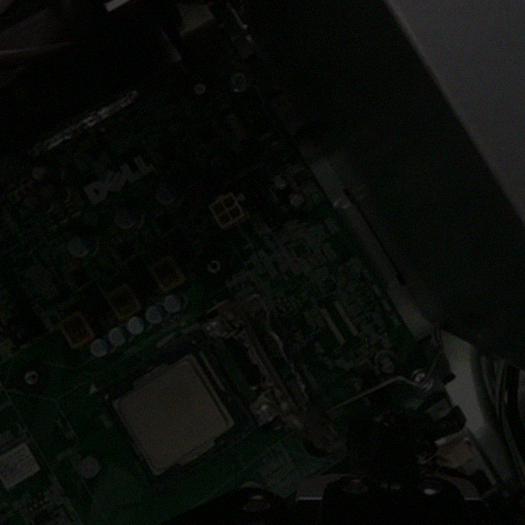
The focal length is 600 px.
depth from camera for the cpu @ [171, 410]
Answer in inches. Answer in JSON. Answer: {"value_in": 8.2}
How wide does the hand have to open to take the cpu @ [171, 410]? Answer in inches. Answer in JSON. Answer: {"value_in": 1.3}
